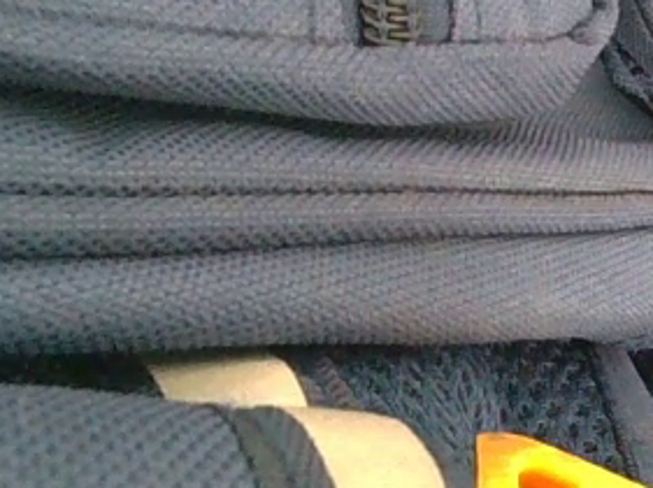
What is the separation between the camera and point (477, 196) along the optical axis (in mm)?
93

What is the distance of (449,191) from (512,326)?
15 mm

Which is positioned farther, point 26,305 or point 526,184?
point 526,184

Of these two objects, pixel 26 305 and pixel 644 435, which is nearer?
pixel 26 305

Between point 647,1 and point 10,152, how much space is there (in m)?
0.091

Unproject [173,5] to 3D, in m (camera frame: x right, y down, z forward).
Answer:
(-0.013, -0.020, 0.075)

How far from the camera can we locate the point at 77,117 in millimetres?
73

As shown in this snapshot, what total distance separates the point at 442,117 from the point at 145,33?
31mm

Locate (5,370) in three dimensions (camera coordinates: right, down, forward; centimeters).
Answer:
(-2.4, 0.9, 7.3)

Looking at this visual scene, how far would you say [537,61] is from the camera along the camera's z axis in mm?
96

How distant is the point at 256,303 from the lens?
0.078m

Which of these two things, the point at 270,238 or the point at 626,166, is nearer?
the point at 270,238

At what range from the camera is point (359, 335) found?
0.084 metres

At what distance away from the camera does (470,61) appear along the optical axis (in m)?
0.090

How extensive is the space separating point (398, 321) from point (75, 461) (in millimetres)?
40

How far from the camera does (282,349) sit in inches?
3.30

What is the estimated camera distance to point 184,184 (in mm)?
75

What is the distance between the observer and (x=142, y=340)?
74 millimetres

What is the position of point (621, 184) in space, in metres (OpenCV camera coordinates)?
(0.036, -0.007, 0.107)

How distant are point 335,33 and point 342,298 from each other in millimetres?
24
